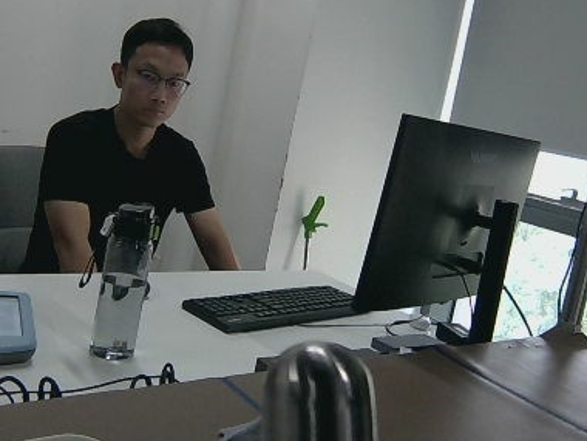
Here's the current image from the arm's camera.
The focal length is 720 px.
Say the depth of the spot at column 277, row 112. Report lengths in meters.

Estimated at 2.535 meters.

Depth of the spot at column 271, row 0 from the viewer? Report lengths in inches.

The spot at column 271, row 0 sits about 101.2 inches away.

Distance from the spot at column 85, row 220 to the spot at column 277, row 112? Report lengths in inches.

It comes to 39.3 inches.

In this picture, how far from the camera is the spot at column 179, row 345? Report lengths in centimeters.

About 121.0 centimeters from the camera.

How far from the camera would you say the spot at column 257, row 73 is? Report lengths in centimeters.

It's roughly 260.9 centimeters from the lens.

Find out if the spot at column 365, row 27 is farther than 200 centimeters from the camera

yes

